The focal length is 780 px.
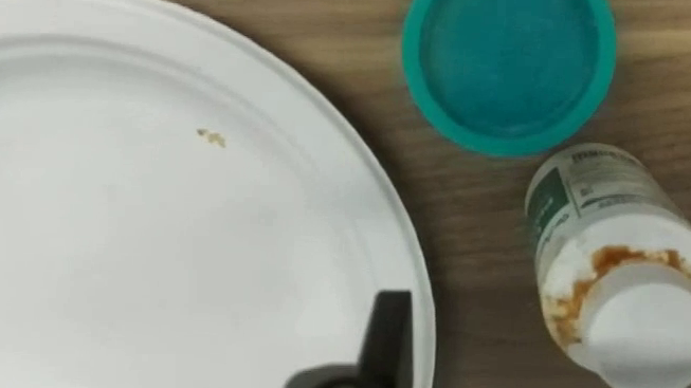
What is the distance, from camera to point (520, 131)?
18.7 centimetres

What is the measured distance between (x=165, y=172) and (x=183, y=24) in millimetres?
54

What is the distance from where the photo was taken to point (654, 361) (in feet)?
0.499

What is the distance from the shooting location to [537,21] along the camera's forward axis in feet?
0.594

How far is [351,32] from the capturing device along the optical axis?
0.240m

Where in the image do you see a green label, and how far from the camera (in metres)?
[550,202], 0.203 metres

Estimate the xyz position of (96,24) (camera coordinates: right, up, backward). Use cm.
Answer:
(-6.8, 4.7, -23.2)

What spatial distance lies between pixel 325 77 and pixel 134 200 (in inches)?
2.97

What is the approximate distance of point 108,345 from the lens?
283 millimetres

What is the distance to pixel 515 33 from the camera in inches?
7.19

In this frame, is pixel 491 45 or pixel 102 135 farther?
pixel 102 135

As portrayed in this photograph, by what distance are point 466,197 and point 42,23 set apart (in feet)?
0.433

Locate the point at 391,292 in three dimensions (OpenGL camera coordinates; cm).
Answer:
(0.9, -1.9, -15.2)

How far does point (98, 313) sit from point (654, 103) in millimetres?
197

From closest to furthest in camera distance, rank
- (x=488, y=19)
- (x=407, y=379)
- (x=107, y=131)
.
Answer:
(x=407, y=379)
(x=488, y=19)
(x=107, y=131)

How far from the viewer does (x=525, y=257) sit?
250 mm

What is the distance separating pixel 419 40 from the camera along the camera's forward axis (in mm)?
183

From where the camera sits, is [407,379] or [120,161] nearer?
[407,379]
